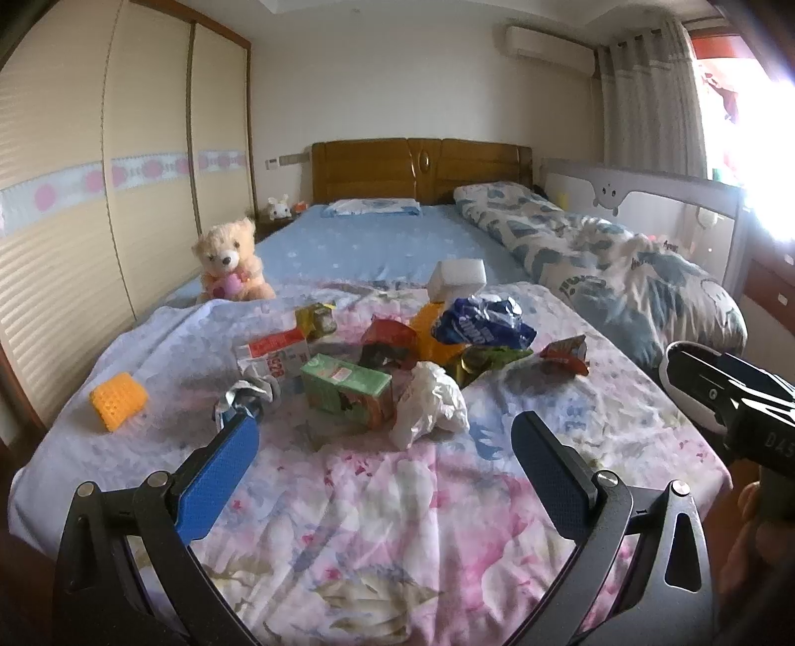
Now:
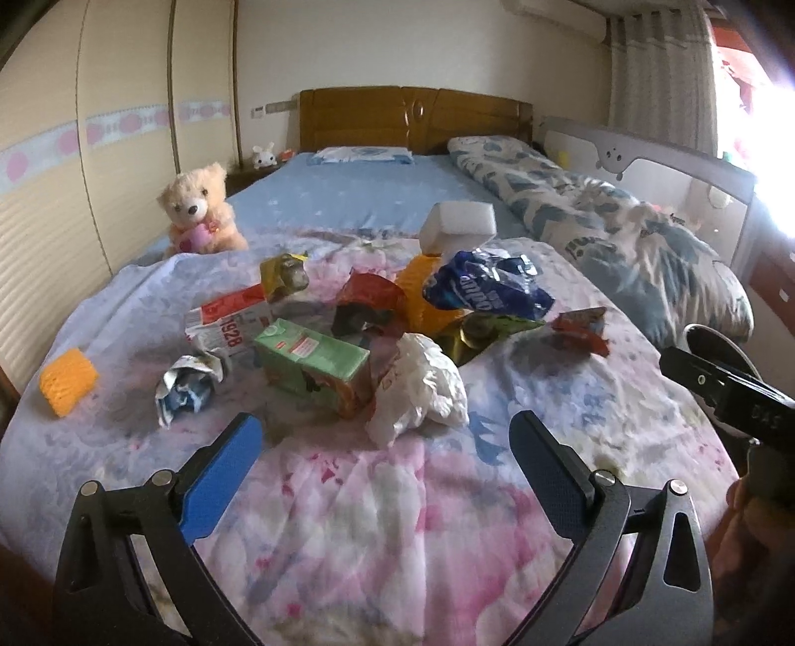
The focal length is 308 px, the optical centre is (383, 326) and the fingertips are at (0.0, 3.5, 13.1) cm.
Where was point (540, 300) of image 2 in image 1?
[524, 333]
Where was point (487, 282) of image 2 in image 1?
[479, 321]
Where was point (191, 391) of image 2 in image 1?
[247, 409]
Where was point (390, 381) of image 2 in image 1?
[408, 395]
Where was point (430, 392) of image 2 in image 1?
[437, 400]
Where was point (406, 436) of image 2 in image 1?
[421, 441]
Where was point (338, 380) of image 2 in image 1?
[369, 396]
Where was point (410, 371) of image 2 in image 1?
[422, 388]
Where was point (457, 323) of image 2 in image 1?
[458, 355]
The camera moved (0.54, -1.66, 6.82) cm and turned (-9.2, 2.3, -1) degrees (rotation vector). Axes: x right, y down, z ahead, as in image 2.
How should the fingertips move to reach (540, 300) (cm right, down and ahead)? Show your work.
In image 1: (524, 333)
Lens distortion: too large to triangulate
Depth by eye ≈ 22.7 cm
Right of the camera ≈ 12.9 cm
Down from the camera ≈ -2.1 cm
Offset = (right, down, depth) − fingertips = (12.9, -2.1, 22.7) − (0.0, 3.5, 13.1) = (12.9, -5.6, 9.6) cm
Would closing now pinch that exact spot? no
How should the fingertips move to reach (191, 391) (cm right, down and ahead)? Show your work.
In image 1: (247, 409)
Lens distortion: too large to triangulate
Depth by eye ≈ 19.7 cm
Right of the camera ≈ -14.6 cm
Down from the camera ≈ 4.9 cm
Offset = (right, down, depth) − fingertips = (-14.6, 4.9, 19.7) − (0.0, 3.5, 13.1) = (-14.6, 1.4, 6.6) cm
Would closing now pinch that exact spot? no
